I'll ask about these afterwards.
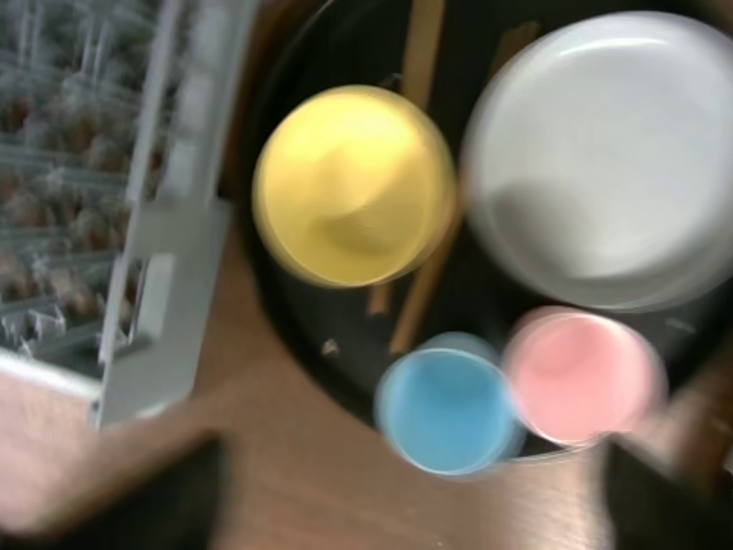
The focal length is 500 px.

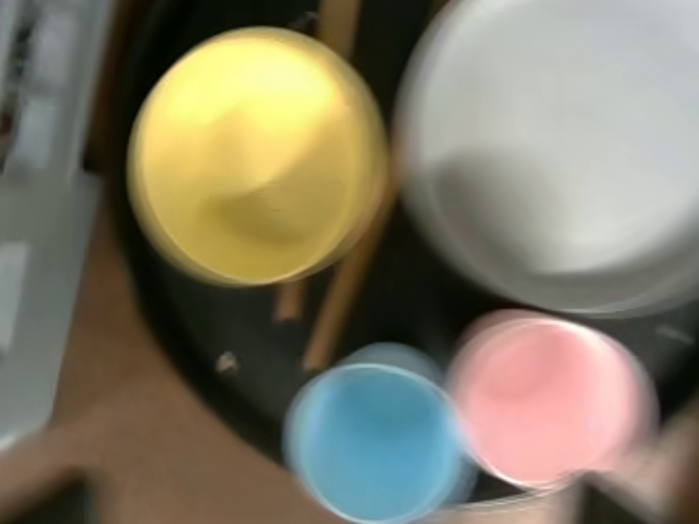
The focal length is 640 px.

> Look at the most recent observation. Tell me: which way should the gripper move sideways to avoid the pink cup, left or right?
left
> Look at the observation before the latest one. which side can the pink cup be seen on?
right
